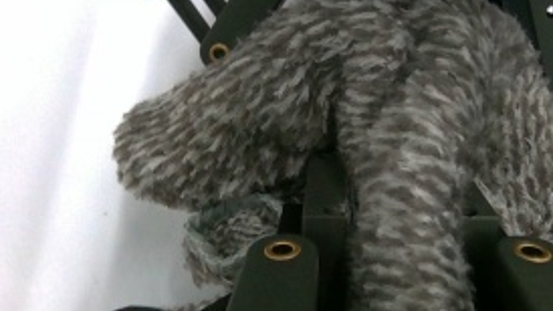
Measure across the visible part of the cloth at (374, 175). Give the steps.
Physical size ≈ 6.4 cm
Edges: (261, 25), (473, 305)
Size in the image = √((473 − 261)² + (305 − 25)²) = 351 px
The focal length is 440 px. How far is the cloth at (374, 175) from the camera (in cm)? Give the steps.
Distance from the camera = focal length × physical size / size in the image = 440 × 6.4 / 351 = 8.0 cm
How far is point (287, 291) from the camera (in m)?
0.06
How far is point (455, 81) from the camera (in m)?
0.08
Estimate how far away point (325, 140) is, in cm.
9.4
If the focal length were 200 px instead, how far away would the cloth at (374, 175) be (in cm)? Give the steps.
Distance from the camera = focal length × physical size / size in the image = 200 × 6.4 / 351 = 3.6 cm
